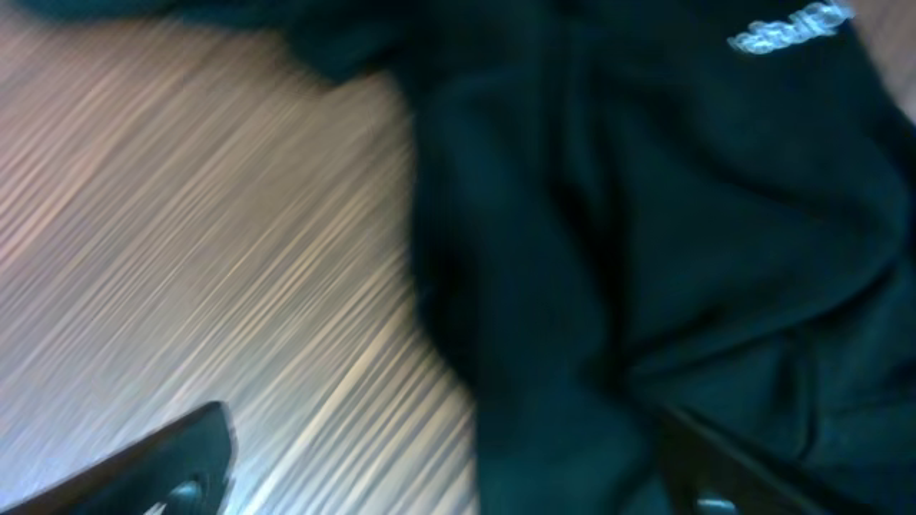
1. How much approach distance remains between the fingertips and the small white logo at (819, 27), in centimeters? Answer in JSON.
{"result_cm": 12.6}
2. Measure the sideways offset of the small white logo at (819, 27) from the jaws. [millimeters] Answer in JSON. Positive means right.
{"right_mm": 139}
